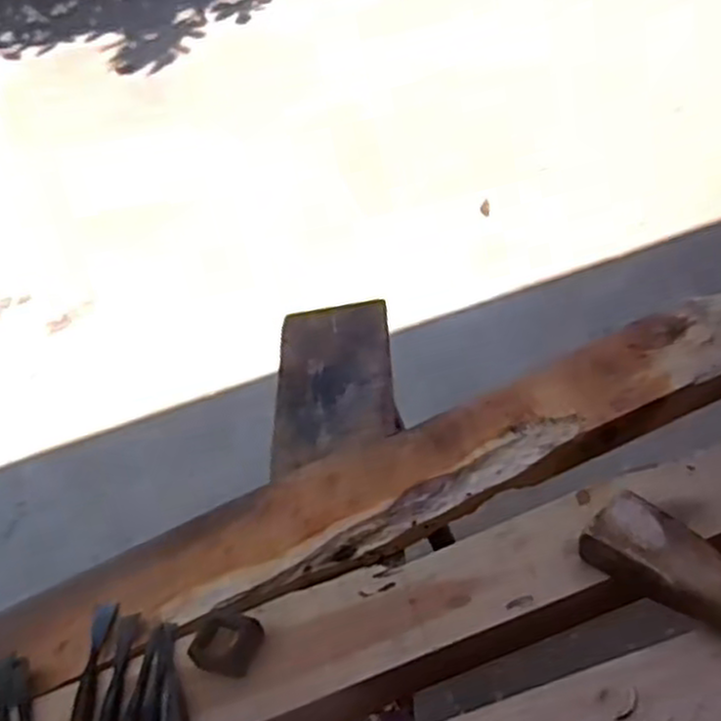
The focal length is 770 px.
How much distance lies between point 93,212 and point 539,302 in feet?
5.241

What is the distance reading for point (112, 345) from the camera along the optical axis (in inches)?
90.49

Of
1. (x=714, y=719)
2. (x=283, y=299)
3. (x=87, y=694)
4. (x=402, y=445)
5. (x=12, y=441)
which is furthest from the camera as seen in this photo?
(x=283, y=299)

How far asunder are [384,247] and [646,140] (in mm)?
848

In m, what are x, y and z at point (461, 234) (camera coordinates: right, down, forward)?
(0.298, -0.349, 2.309)

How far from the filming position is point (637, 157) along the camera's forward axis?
2.355 m

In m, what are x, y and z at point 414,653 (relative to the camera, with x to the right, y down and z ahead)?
(0.046, 0.249, 0.625)

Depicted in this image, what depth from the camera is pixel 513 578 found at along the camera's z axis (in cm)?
65.6

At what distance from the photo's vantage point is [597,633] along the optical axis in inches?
50.99

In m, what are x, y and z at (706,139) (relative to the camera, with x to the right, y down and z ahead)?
(0.986, -0.615, 2.251)

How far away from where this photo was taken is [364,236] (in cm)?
247.4

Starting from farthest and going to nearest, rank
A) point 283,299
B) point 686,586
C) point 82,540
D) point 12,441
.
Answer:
point 283,299 → point 12,441 → point 82,540 → point 686,586

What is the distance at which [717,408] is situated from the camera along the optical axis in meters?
1.800

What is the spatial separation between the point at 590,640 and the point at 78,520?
3.730 feet

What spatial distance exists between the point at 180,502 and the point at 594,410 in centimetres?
121.0

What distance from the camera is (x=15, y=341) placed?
2327 millimetres

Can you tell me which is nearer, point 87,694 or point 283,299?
point 87,694

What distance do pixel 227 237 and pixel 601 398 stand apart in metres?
2.006

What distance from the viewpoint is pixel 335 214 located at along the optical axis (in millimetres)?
2666

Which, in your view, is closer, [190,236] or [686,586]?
[686,586]

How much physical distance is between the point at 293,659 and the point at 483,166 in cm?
224.0

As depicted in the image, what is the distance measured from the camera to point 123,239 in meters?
2.674

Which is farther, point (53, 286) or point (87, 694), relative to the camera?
point (53, 286)
